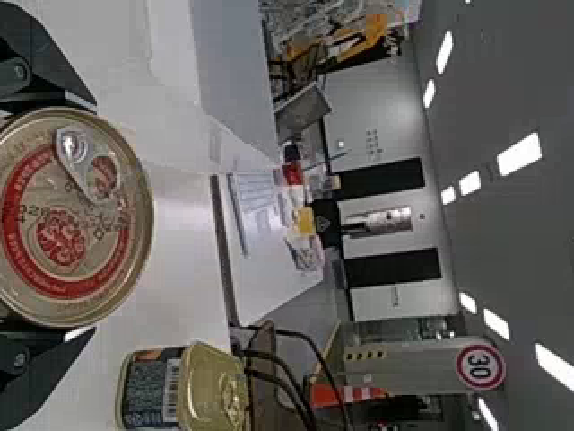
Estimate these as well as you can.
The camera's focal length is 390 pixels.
Going by depth from the camera, is the spot at pixel (375, 103) the nearer one relative to the spot at pixel (565, 85)?
[A] No [B] Yes
A
How far back from the lens is the spot at pixel (266, 336)?
[A] 0.60 m [B] 0.84 m [C] 1.66 m [D] 1.18 m
C
How much distance separates the camera from the spot at pixel (372, 331)?
[A] 4.18 m [B] 7.24 m
B
Let me know the depth of the spot at pixel (302, 263).
[A] 1.37 m [B] 0.95 m [C] 1.96 m [D] 2.82 m
A
If I'm looking through this camera, how far away is the spot at pixel (277, 302)?
[A] 0.56 m [B] 3.30 m [C] 1.01 m [D] 1.83 m
C
From the camera, how far is the spot at pixel (250, 140)?
[A] 0.20 m [B] 0.04 m [C] 0.43 m [D] 0.09 m
C
Measure the straight-line distance from the spot at pixel (375, 103) to the spot at pixel (266, 336).
[A] 2.06 m [B] 3.73 m [C] 6.77 m [D] 12.28 m
C
